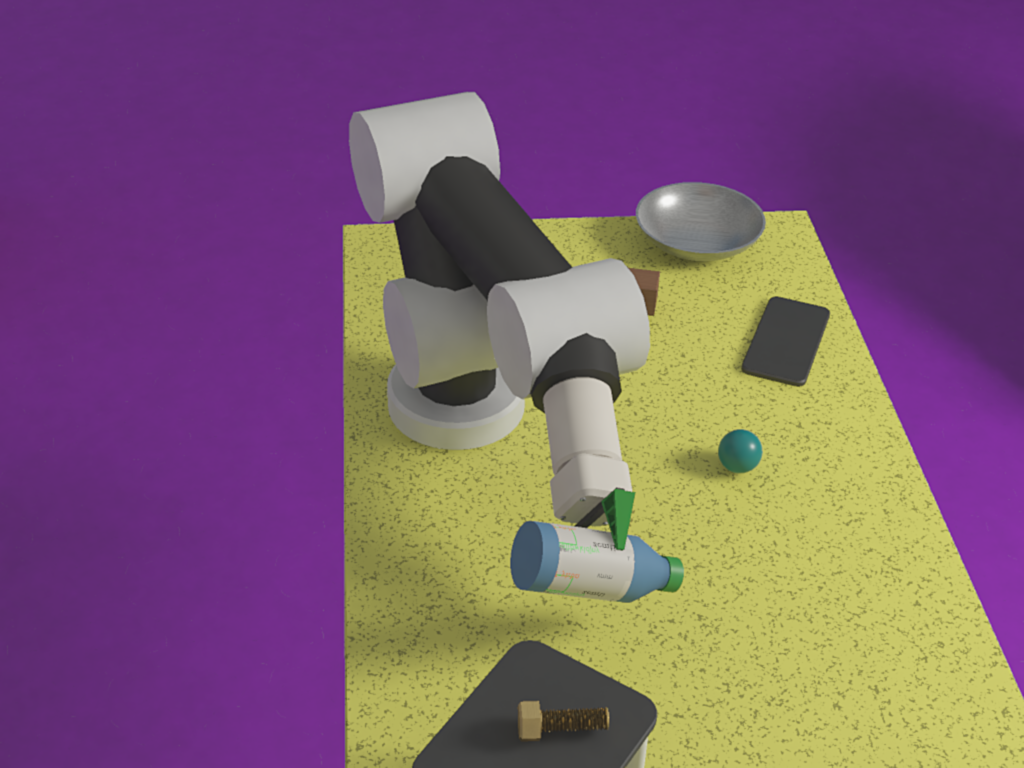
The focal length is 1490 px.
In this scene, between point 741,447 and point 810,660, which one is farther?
point 741,447

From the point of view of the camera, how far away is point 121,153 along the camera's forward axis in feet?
11.308

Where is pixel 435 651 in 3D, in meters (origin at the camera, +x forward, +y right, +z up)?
(1.260, -0.065, -0.226)

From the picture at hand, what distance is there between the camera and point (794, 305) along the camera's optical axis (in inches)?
64.63

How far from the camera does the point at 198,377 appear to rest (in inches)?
111.04

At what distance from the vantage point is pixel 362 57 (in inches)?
151.24

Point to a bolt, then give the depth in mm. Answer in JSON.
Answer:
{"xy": [557, 720], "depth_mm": 1023}

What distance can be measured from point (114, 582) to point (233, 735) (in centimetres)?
38.1

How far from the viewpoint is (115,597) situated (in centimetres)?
238.6

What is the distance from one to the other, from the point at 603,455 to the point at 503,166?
2.266 metres

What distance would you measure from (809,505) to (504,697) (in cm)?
46.4

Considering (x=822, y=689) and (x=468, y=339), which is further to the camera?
(x=468, y=339)

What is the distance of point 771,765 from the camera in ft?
3.861

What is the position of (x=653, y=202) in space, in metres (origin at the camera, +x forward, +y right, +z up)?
(1.767, 0.168, 0.215)

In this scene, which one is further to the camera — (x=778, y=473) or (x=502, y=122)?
(x=502, y=122)

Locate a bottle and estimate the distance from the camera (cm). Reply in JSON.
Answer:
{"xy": [589, 564], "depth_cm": 118.0}

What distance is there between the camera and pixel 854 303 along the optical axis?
3.051 meters

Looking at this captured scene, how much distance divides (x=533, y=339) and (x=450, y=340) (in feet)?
0.434

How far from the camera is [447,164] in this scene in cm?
136.4
